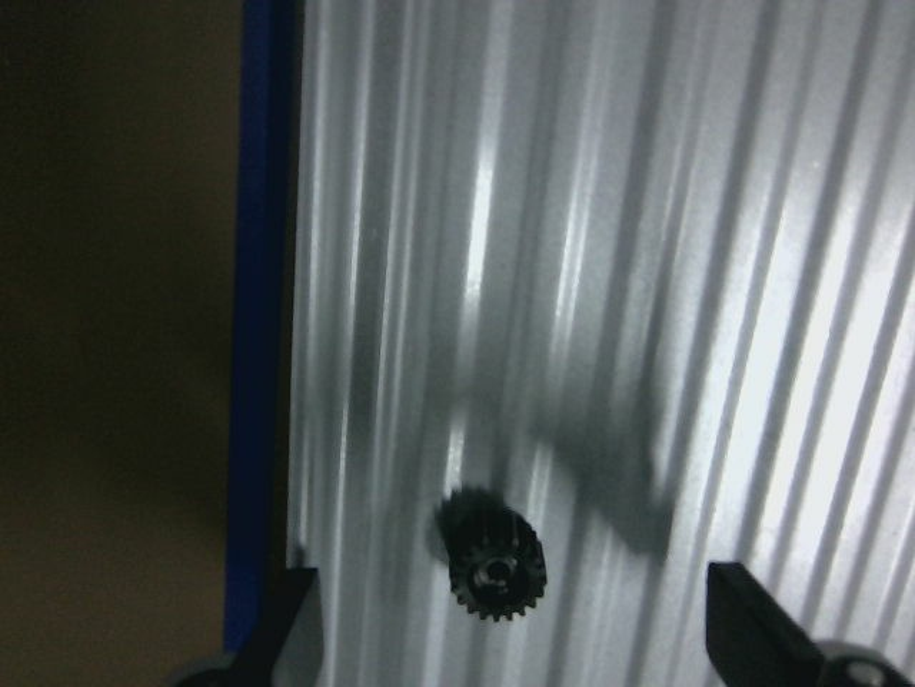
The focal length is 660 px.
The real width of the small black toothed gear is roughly 0.022m.
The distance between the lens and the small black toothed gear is 0.156m.
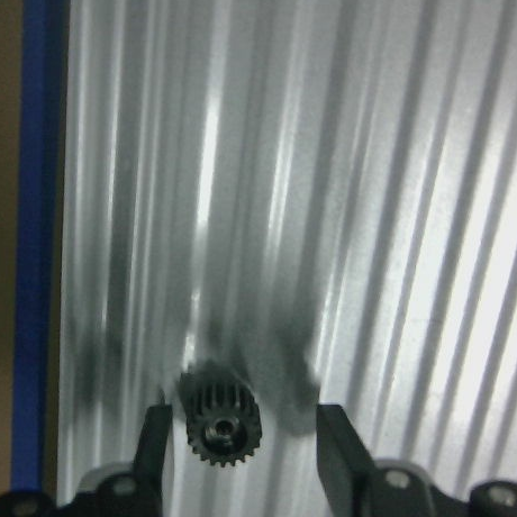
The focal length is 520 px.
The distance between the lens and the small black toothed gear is 0.157m.
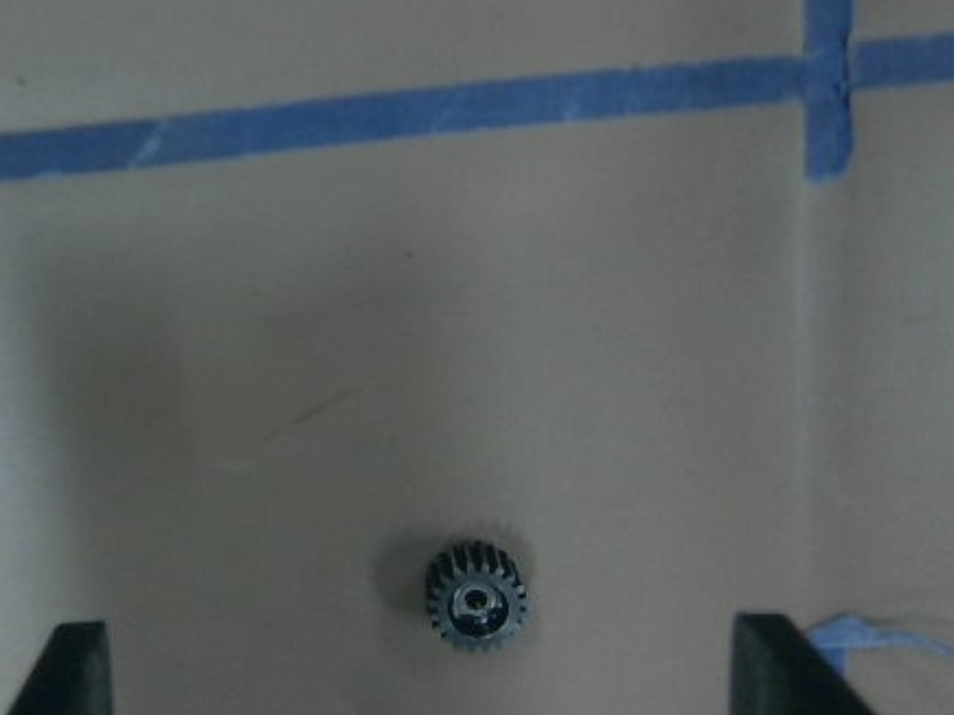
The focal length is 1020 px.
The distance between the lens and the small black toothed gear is 0.228m.
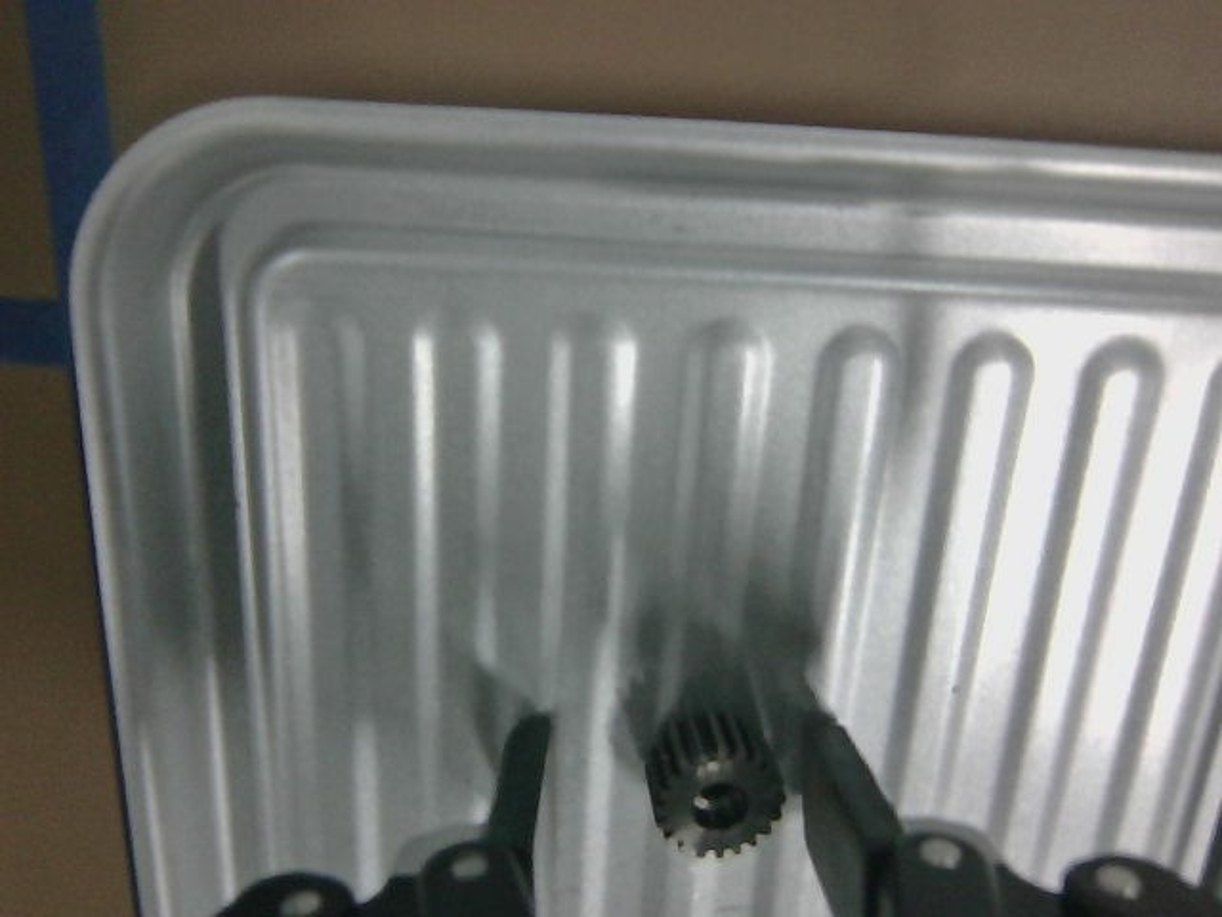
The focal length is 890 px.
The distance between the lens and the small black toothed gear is 0.147m.
